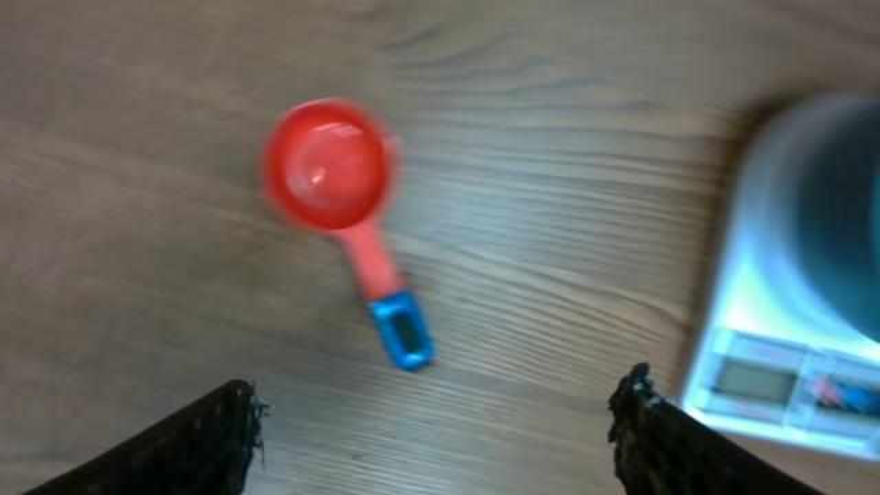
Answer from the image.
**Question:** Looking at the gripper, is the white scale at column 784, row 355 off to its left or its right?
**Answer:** Right

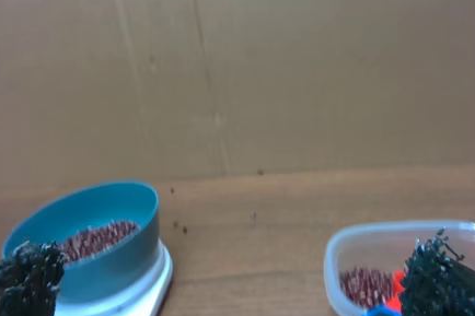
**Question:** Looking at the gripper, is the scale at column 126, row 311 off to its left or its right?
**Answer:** Left

